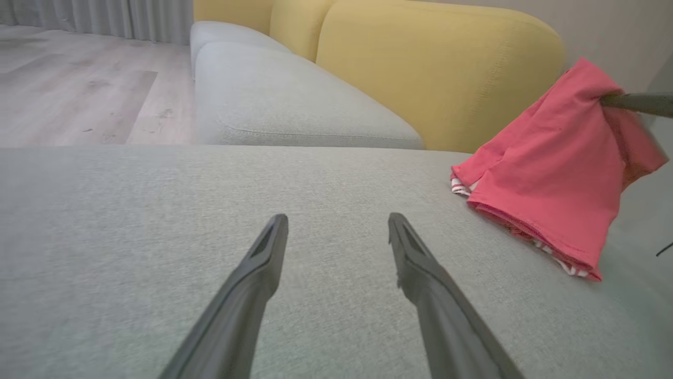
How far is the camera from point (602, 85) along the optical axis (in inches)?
10.14

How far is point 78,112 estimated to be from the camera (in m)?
1.07

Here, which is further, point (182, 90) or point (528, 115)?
point (182, 90)

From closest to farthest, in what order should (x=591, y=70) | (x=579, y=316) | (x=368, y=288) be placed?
(x=368, y=288) < (x=579, y=316) < (x=591, y=70)

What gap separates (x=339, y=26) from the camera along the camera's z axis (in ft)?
3.92

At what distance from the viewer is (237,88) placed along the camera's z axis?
61.8 centimetres

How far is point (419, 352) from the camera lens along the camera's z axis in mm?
154

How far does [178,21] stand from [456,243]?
3.60m

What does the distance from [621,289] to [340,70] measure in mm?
1203

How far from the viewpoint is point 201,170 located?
26.1 centimetres

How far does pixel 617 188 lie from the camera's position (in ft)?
0.88

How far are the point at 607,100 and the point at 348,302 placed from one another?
1.148 ft

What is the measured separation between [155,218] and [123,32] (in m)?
3.57

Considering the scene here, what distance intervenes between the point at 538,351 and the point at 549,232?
0.467 ft

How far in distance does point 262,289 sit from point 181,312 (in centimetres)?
9.8

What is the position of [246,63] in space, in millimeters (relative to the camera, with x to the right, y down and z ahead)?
(-295, -450, 836)

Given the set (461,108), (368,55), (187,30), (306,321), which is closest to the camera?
(306,321)

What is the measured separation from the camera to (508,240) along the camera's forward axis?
10.77 inches

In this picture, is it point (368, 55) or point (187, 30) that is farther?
point (187, 30)

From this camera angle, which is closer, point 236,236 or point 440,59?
point 236,236

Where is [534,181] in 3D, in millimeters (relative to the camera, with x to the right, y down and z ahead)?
(228, -22, 288)

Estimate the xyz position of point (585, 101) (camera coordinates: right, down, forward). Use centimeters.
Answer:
(27.2, -10.8, 26.8)

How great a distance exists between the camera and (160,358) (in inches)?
4.80
